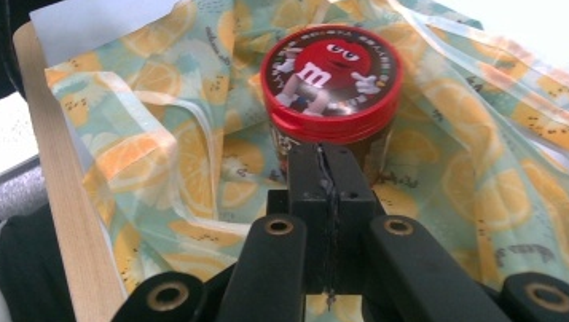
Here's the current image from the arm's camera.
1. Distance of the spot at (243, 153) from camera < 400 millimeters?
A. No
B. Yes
B
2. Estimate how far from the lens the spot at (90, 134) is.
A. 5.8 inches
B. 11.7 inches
A
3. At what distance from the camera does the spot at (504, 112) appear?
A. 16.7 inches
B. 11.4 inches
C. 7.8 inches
C
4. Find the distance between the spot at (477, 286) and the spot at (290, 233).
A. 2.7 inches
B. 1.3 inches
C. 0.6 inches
B
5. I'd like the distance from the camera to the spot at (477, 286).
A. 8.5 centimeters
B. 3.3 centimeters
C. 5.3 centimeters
C
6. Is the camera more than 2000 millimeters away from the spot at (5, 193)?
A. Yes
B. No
B
